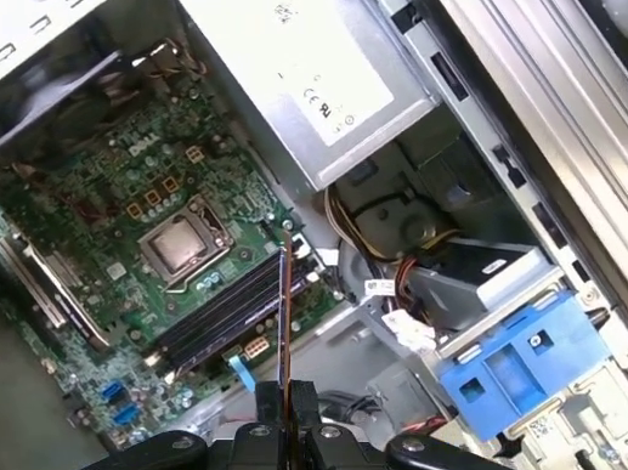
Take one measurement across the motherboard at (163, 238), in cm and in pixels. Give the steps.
Real size ≈ 24.0 cm
Edges: (21, 332), (261, 175)
Size in pixels = √((261 − 21)² + (332 − 175)²) = 287 px
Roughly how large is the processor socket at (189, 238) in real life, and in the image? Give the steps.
Real size ≈ 6.6 cm
Edges: (153, 267), (217, 218)
Size in pixels = √((217 − 153)² + (267 − 218)²) = 81 px
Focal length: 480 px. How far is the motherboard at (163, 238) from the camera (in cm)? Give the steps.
Depth = focal length × real size / size in pixels = 480 × 24.0 / 287 = 40.1 cm
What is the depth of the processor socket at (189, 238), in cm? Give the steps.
Depth = focal length × real size / size in pixels = 480 × 6.6 / 81 = 39.1 cm
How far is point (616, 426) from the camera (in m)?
0.257
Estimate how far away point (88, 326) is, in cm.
33.1
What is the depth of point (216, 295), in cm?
39.4
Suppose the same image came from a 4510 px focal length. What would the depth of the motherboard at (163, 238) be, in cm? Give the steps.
Depth = focal length × real size / size in pixels = 4510 × 24.0 / 287 = 377.1 cm
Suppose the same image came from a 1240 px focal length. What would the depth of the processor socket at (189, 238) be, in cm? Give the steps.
Depth = focal length × real size / size in pixels = 1240 × 6.6 / 81 = 101.0 cm
